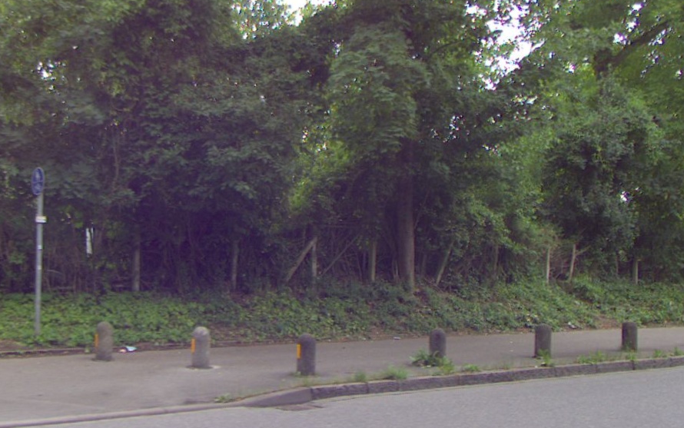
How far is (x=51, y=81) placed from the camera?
45.1 feet

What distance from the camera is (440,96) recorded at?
1627 centimetres

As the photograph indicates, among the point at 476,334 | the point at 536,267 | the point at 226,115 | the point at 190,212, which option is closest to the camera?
the point at 226,115

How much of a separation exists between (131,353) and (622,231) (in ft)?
58.3

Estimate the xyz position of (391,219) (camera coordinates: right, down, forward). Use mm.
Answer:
(1163, 144, 19379)

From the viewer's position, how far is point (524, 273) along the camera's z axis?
21.6 meters

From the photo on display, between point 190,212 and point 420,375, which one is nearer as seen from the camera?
point 420,375

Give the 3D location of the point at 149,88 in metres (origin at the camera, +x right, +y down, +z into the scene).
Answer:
(-3.50, -2.21, 13.58)

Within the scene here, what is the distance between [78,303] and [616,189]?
17.1m

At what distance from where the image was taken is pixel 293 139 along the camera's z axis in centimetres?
1371

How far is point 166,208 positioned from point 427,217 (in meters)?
7.09

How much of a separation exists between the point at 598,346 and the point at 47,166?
962 centimetres

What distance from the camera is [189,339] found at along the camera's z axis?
10.3 m

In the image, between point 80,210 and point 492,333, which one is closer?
point 80,210

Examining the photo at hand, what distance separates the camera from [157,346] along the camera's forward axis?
11539 mm

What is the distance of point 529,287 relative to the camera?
21.0 meters

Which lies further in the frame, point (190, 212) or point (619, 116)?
point (619, 116)

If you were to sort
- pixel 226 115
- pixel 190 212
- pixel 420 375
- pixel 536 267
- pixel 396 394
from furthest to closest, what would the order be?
pixel 536 267 > pixel 190 212 > pixel 226 115 > pixel 420 375 > pixel 396 394

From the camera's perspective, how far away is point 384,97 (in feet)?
41.6

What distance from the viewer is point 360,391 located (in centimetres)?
921

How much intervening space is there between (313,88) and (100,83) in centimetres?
384

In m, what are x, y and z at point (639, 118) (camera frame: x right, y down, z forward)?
(8.15, -2.52, 23.50)

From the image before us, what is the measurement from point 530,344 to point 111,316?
7.08 metres
